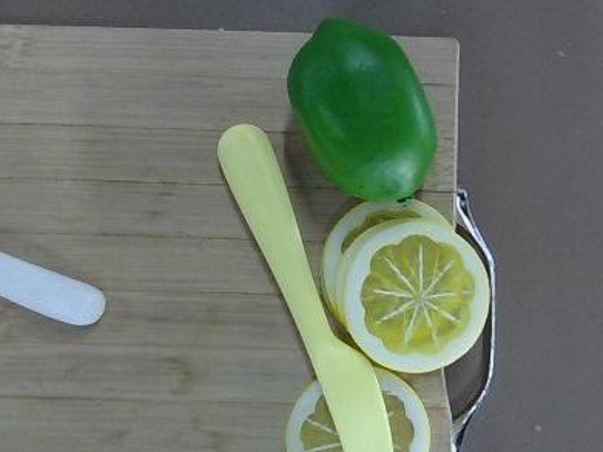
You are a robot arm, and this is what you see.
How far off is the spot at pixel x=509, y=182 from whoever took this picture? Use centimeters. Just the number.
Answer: 31.0
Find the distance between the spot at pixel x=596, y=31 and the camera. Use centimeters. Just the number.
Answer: 31.1
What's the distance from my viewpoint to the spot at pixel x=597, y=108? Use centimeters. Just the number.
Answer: 31.0
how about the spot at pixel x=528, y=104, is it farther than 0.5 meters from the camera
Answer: no
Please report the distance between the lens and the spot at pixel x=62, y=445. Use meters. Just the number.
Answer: 0.297
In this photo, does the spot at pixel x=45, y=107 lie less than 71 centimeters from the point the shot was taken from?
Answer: yes
